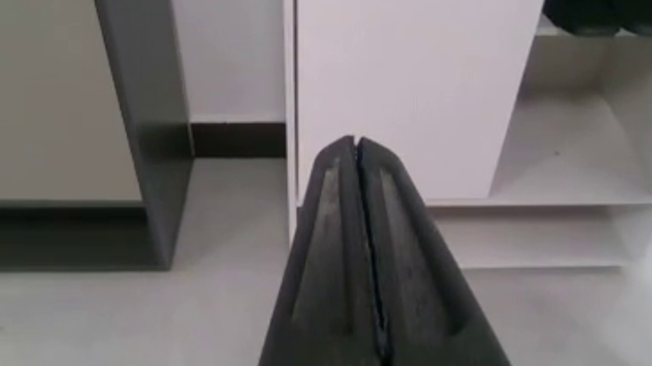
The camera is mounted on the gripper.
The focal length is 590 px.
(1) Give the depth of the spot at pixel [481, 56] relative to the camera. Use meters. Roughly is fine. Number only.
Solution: 0.56
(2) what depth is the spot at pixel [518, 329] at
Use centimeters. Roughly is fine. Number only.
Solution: 72
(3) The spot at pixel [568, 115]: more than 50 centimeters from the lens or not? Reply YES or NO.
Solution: YES
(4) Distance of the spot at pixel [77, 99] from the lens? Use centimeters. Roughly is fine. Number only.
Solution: 57
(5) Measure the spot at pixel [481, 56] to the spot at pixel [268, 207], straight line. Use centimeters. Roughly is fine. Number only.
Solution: 40
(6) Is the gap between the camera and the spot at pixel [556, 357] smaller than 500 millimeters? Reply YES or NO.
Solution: NO
